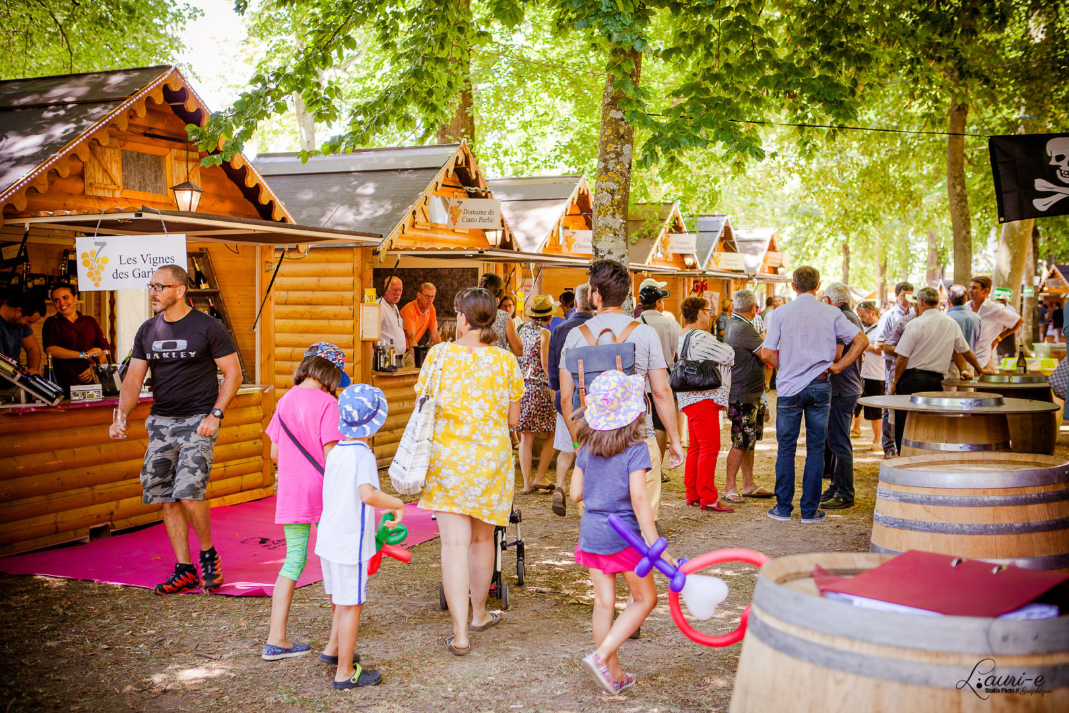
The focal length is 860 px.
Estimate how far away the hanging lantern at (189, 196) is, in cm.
766.4
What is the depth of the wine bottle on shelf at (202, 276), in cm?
947.7
